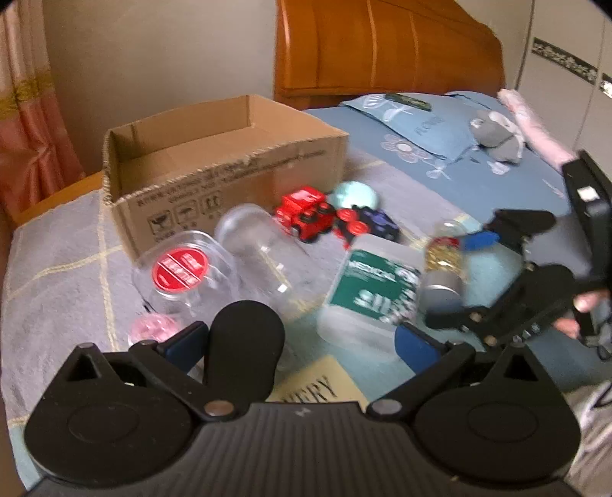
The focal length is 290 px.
Question: Is the camera more than 7 cm away from the black-topped gadget at (x=245, y=344)? Answer yes or no.
Answer: yes

Question: Point (x=544, y=327) vs point (x=96, y=367): is the first one nearer the camera? Answer yes or no.
Answer: no

Question: Need to know the nearer one: point (x=450, y=123) or point (x=314, y=231). Reply in plain English.
Answer: Closer: point (x=314, y=231)

Question: I'd like the distance from the camera to point (x=491, y=98). Report lengths in cm. Reply in plain English.
Answer: That's 105.5 cm.

Question: How far away does point (x=118, y=47) sit from the point where this was shot? Report lengths in cm. Reply in plain English.
Answer: It's 54.0 cm away.

Question: Does the gap between the lens and point (x=485, y=175) exceed 40 cm? Answer yes or no.
Answer: yes

Question: Straight-line distance, the black-topped gadget at (x=245, y=344) to point (x=118, y=47)? Report lengths in cm. Reply in plain English.
Answer: ~94.8 cm

